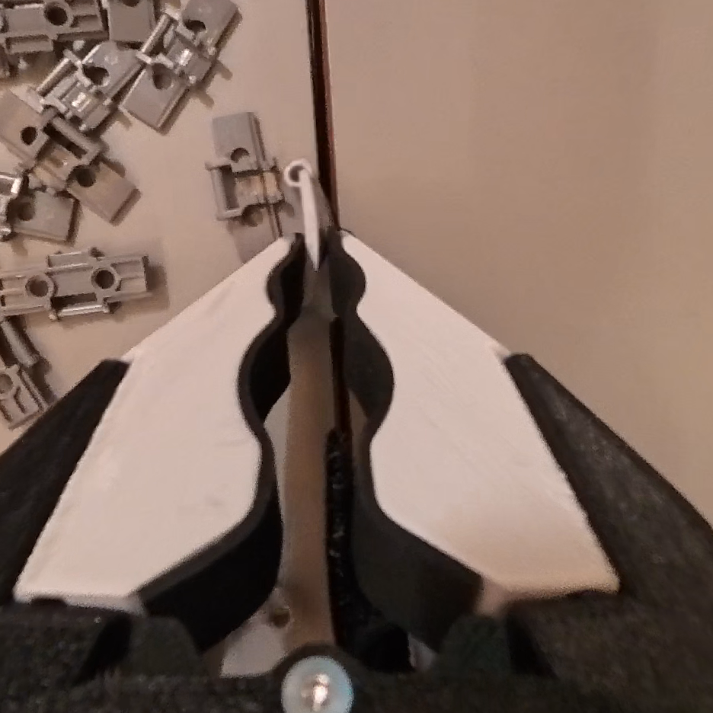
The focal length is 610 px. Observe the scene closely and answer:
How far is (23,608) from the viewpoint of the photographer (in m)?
0.063

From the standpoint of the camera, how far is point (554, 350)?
6.87 inches

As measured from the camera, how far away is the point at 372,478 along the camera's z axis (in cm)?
7.7

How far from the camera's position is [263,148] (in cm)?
15.8

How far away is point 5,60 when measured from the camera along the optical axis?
0.145 meters

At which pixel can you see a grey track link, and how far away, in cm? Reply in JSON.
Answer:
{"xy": [243, 173], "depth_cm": 15.7}

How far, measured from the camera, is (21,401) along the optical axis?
153 mm

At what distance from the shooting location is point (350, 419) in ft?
0.550

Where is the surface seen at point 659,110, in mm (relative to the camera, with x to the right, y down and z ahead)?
(84, -70, 171)

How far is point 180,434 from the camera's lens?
0.082 m
